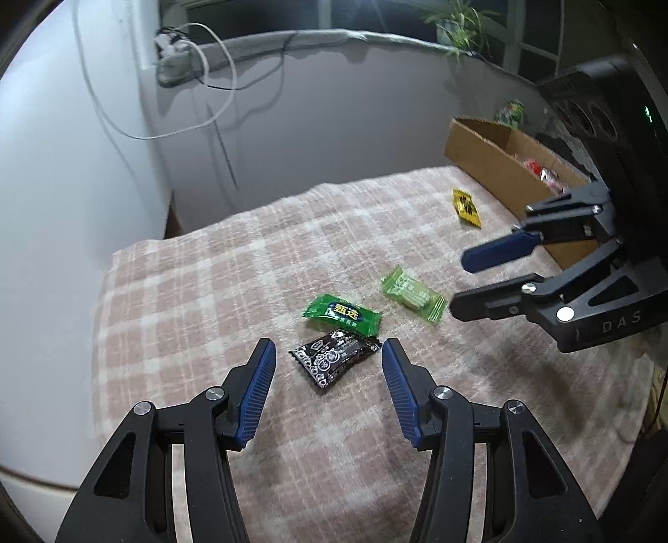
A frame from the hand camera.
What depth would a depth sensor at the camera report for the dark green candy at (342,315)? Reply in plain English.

The estimated depth of the dark green candy at (342,315) from the camera is 15.2 centimeters.

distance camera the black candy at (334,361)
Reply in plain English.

Along the camera's viewing axis, the black candy at (334,361) is 13.4 centimeters out.

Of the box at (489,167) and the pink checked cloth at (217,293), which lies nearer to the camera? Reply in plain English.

Depth-wise, of the box at (489,167) and the pink checked cloth at (217,293), the nearer is the pink checked cloth.

